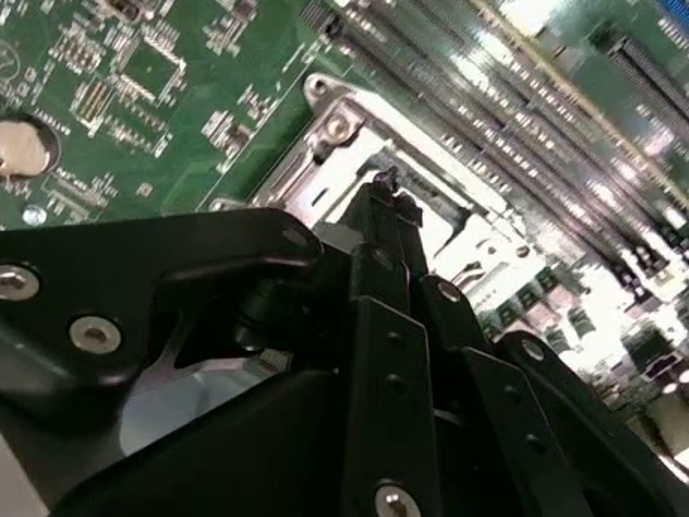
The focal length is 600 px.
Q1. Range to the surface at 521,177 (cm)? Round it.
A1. 20

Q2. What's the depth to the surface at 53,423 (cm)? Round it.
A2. 7

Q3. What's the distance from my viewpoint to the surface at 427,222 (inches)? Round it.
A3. 8

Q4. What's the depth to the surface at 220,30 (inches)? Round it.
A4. 7

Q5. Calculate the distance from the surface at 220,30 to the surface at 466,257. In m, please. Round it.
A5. 0.11

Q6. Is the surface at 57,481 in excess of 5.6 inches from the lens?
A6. nope

